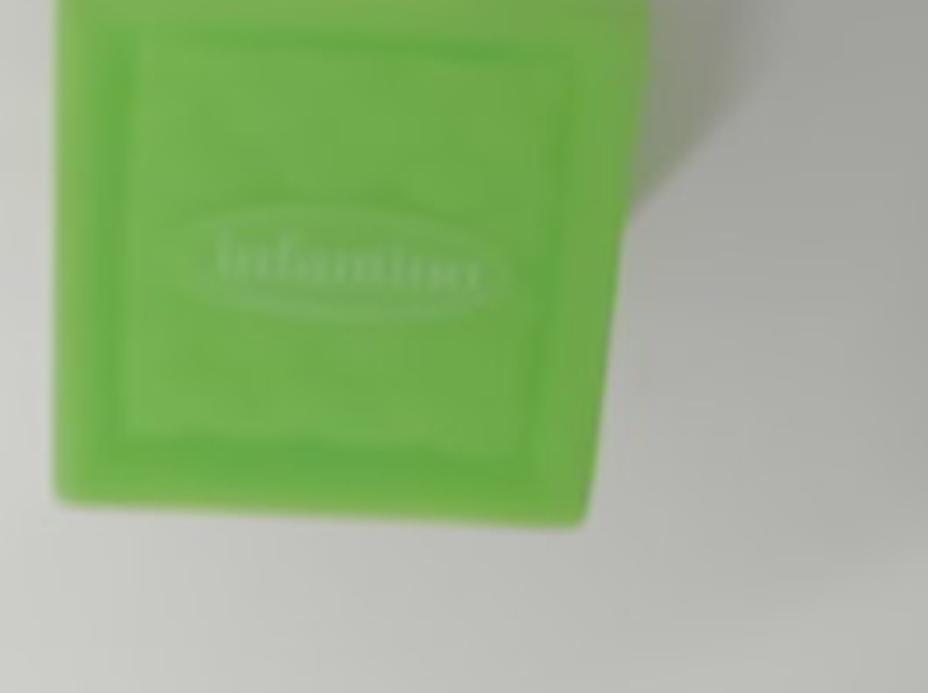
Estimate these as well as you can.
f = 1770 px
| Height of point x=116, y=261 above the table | 4.9 cm |
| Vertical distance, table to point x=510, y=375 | 4.9 cm |
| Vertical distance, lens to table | 20.8 cm |
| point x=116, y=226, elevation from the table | 4.9 cm |
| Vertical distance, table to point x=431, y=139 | 4.9 cm |
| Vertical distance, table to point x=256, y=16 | 4.9 cm |
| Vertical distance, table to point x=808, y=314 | 0.0 cm |
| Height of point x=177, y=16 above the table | 4.9 cm |
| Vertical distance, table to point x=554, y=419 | 4.9 cm |
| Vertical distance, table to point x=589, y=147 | 5.0 cm |
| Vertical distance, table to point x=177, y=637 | 0.0 cm |
